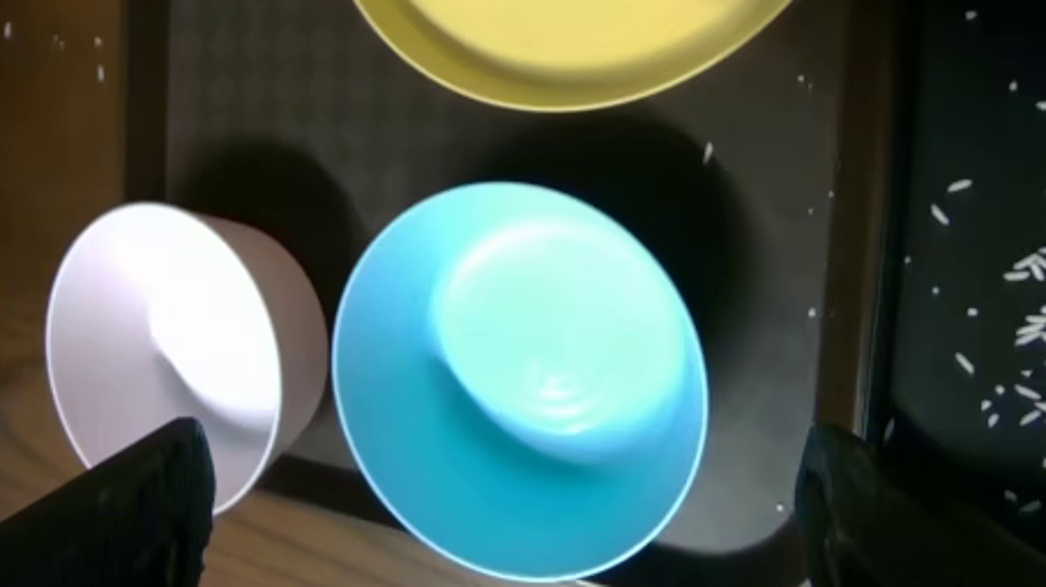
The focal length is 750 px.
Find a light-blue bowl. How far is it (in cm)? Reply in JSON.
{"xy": [519, 376], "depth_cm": 26.9}
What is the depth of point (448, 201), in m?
0.247
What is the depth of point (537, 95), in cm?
25.4
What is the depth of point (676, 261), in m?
0.249
